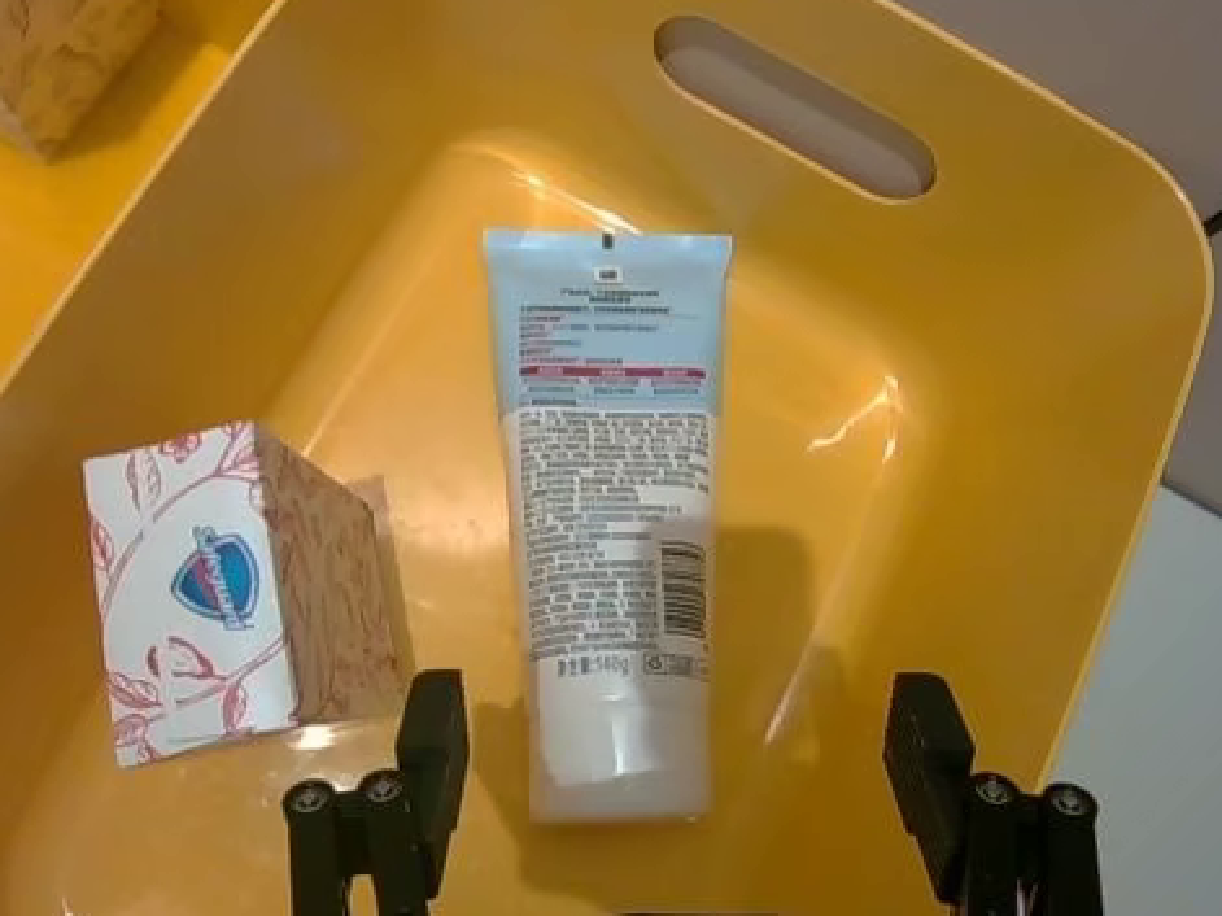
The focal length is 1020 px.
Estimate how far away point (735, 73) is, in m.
0.263
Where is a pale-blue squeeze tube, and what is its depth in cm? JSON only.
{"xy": [608, 504], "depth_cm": 25.8}
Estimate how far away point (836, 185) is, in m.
0.279
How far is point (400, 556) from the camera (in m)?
0.302
